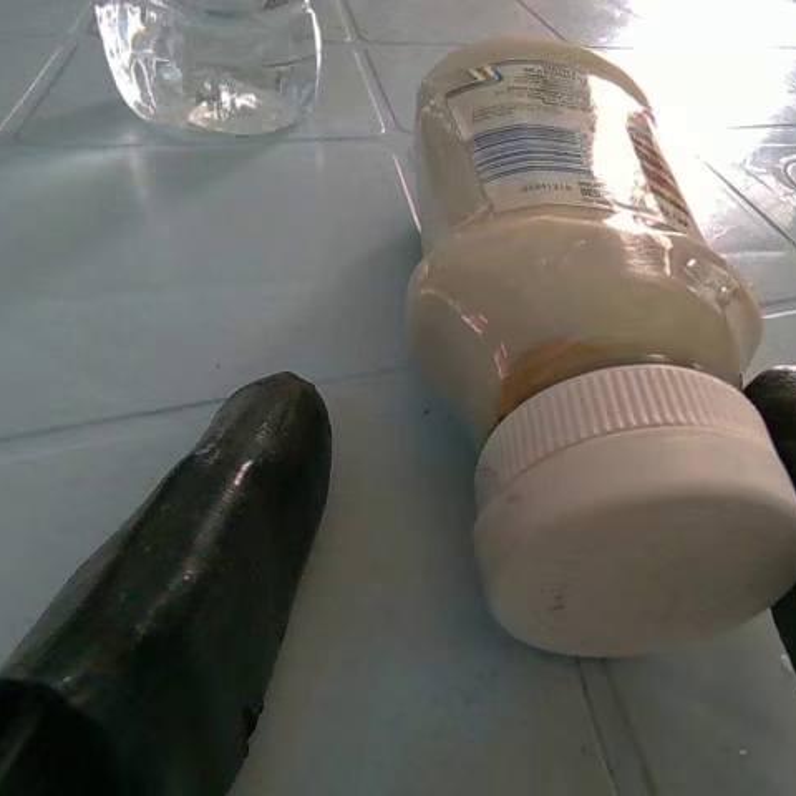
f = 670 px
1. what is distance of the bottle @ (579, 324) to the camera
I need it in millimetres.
83 mm
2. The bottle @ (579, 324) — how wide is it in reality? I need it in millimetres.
47 mm
